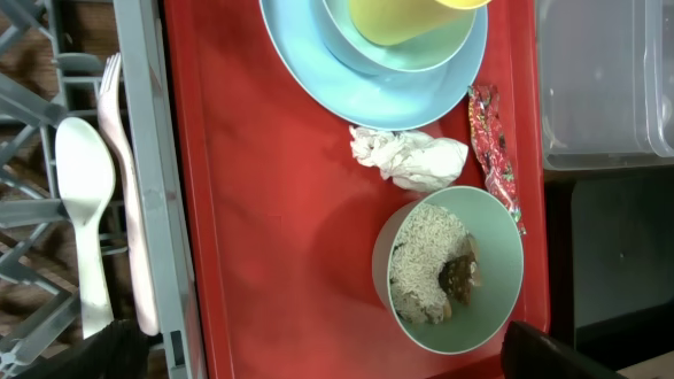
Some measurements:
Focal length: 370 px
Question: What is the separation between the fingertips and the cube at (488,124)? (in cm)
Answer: I don't see a cube.

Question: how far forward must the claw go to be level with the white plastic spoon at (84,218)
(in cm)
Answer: 10.0 cm in the pointing direction.

